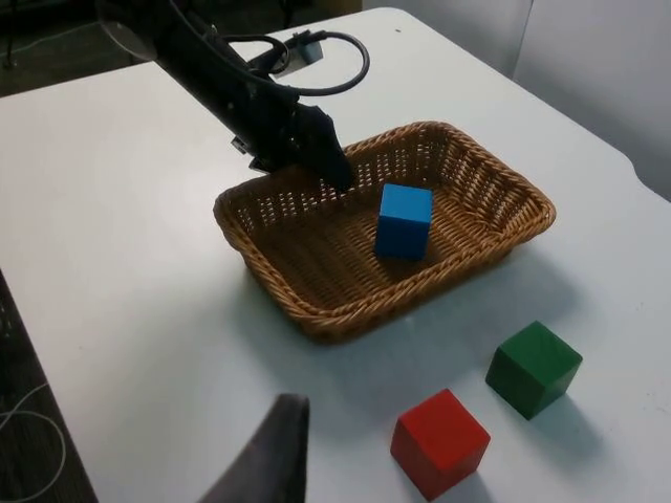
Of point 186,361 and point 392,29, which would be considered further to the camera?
point 392,29

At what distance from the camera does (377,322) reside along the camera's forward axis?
578 mm

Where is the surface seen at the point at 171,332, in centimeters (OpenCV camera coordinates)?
(-14.4, 5.6, 56.6)

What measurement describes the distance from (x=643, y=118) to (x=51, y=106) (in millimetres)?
741

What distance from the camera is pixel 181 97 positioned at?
82.9cm

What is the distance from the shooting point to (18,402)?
1.347 meters

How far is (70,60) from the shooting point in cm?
231.6

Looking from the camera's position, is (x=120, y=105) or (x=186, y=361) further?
(x=120, y=105)

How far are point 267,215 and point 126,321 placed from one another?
0.549ft

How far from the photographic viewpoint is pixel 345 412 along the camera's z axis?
52.1 centimetres

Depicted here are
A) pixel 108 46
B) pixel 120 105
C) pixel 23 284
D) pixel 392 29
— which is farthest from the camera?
pixel 108 46

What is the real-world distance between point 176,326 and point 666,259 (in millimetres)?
503

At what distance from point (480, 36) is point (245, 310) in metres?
0.659

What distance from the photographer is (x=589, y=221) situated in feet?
2.333

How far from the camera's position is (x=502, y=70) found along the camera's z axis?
0.996 metres

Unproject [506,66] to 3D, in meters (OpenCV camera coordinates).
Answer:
(0.263, -0.311, 0.984)

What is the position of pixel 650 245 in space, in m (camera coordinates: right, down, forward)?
(0.338, -0.026, 0.690)

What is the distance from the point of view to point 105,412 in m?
0.507

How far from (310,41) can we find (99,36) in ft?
7.096

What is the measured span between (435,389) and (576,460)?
4.74 inches

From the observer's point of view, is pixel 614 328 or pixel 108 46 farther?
pixel 108 46

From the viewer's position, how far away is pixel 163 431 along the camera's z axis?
499mm

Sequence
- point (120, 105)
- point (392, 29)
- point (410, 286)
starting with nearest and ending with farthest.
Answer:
point (410, 286)
point (120, 105)
point (392, 29)
